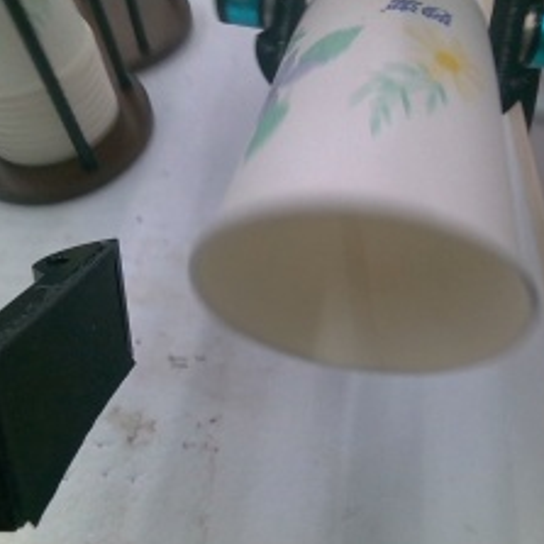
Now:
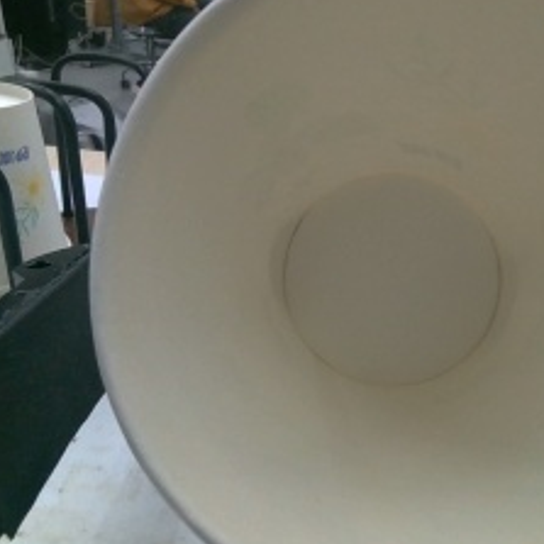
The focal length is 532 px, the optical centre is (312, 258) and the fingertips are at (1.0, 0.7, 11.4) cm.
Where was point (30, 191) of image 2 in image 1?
out of view
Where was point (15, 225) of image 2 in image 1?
[30, 22]
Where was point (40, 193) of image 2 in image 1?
out of view
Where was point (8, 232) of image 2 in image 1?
[25, 30]
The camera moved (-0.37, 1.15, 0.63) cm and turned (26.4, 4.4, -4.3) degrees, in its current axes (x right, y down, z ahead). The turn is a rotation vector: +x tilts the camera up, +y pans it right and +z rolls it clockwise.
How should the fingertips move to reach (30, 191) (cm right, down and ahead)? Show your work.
Match in image 1: out of view, so can't triangulate
Estimated depth ≈ 23.8 cm
Right of the camera = (x − centre x) × depth ÷ focal length = (30 − 312) × 23.8 ÷ 532 = -12.6 cm
Down from the camera = (y − centre y) × depth ÷ focal length = (191 − 258) × 23.8 ÷ 532 = -3.0 cm
Offset = (right, down, depth) − fingertips = (-12.6, -3.0, 23.8) − (1.0, 0.7, 11.4) = (-13.6, -3.7, 12.4) cm
Between the fingers? no
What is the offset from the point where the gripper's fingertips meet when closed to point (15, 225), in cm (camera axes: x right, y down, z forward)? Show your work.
Match in image 1: (30, 22)
Lens distortion: small, but there's too little parallax to triangulate reliably
Estimated depth ≈ 21.7 cm
Right of the camera = (x − centre x) × depth ÷ focal length = (15 − 312) × 21.7 ÷ 532 = -12.1 cm
Down from the camera = (y − centre y) × depth ÷ focal length = (225 − 258) × 21.7 ÷ 532 = -1.3 cm
Offset = (right, down, depth) − fingertips = (-12.1, -1.3, 21.7) − (1.0, 0.7, 11.4) = (-13.1, -2.0, 10.3) cm
Between the fingers? no
